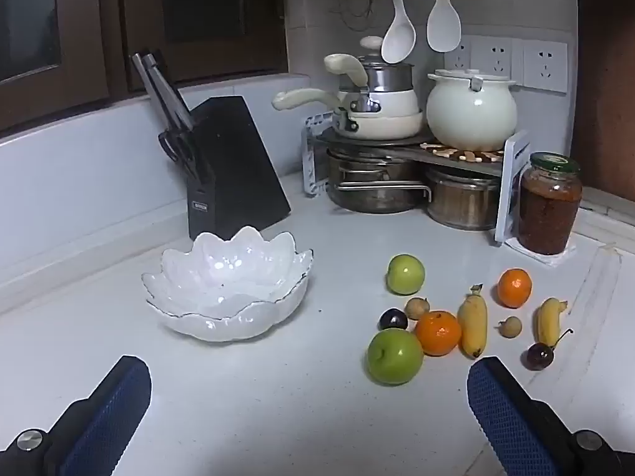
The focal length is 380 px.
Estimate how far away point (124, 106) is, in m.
0.53
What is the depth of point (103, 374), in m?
0.36
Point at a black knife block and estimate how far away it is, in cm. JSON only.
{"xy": [235, 191], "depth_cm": 59.1}
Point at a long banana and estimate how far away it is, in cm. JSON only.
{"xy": [547, 317], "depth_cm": 35.8}
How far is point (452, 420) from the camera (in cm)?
29.2
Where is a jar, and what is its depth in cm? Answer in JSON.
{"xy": [551, 185], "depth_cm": 47.2}
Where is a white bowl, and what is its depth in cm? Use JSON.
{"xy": [238, 287], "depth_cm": 49.2}
